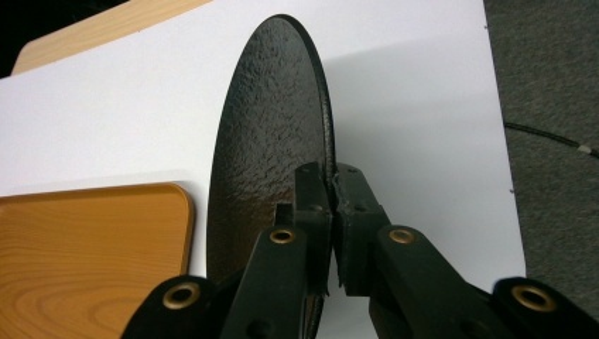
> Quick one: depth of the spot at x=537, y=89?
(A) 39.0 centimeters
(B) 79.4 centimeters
B
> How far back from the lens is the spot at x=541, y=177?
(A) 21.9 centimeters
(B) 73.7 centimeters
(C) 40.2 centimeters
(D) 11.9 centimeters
B
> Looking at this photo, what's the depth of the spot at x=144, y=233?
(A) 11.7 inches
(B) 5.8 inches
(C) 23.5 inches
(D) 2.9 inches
A
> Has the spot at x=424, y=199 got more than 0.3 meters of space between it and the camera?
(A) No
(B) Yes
A
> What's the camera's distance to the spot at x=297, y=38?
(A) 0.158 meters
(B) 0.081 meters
A
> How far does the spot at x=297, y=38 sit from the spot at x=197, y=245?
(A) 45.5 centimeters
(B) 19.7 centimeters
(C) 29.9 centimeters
B
